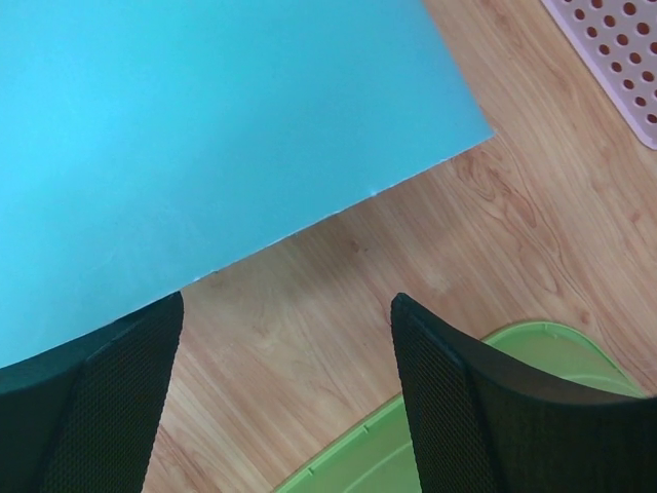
<question>How far off is the spot at pixel (608,252) from whoever took this picture?
[A] 28.1 inches
[B] 19.3 inches
[C] 13.3 inches</question>
<answer>C</answer>
<question>is the spot at pixel (221,325) further away than 5.4 inches from cam
[A] Yes
[B] No</question>
<answer>A</answer>
<question>How far does the camera sit from the spot at pixel (615,292)?
[A] 23.5 inches
[B] 4.4 inches
[C] 7.7 inches
[D] 13.5 inches</question>
<answer>D</answer>
<question>Depth reading at the spot at pixel (317,385)?
[A] 12.8 inches
[B] 7.0 inches
[C] 23.6 inches
[D] 43.5 inches</question>
<answer>A</answer>
<question>From this vantage point, how far off is the spot at pixel (68,314)?
[A] 2.1 inches
[B] 4.3 inches</question>
<answer>B</answer>
<question>What's the depth to the spot at pixel (361,439)?
[A] 7.1 inches
[B] 12.7 inches
[C] 4.0 inches
[D] 22.5 inches</question>
<answer>B</answer>
